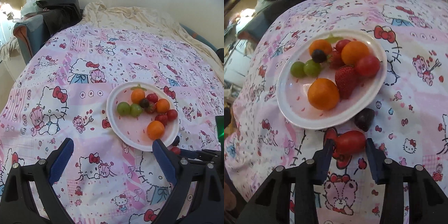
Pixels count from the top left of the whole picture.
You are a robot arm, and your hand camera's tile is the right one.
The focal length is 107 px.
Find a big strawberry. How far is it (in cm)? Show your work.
Position in the image: (346, 82)
Endpoints: (336, 85), (357, 78)
Size in the image = √((357 - 336)² + (85 - 78)²) = 22 px
Actual size ≈ 2.9 cm
Distance from the camera = focal length × actual size / size in the image = 107 × 2.9 / 22 = 14.1 cm
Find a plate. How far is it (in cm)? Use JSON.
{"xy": [285, 96], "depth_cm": 16.7}
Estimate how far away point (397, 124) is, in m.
0.118
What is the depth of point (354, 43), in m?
0.129
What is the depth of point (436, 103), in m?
0.103
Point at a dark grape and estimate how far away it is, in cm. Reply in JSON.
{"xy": [319, 55], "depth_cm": 14.6}
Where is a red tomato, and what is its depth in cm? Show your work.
Position in the image: (350, 141)
Endpoints: (336, 144), (365, 141)
Size in the image = √((365 - 336)² + (144 - 141)²) = 29 px
Actual size ≈ 3.4 cm
Distance from the camera = focal length × actual size / size in the image = 107 × 3.4 / 29 = 12.5 cm
